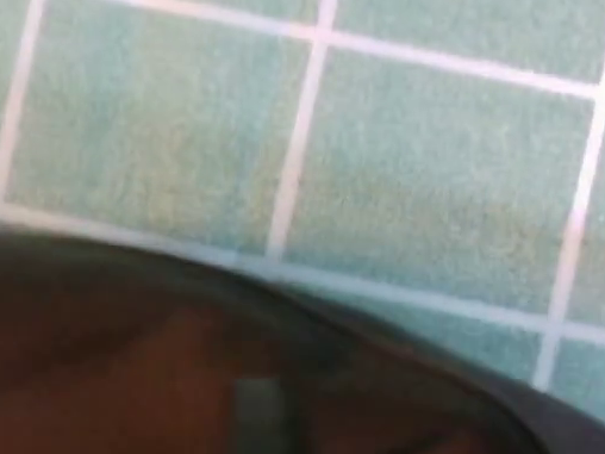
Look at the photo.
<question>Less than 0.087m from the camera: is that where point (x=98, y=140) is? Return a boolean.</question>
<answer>false</answer>
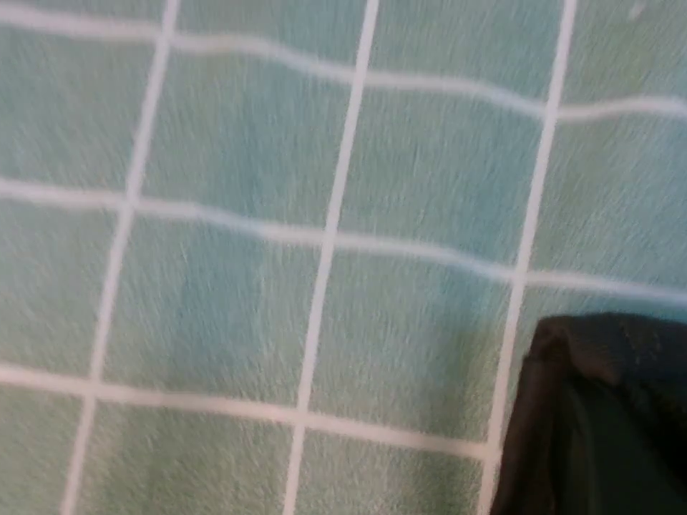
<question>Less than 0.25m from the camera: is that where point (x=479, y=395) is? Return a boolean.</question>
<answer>true</answer>
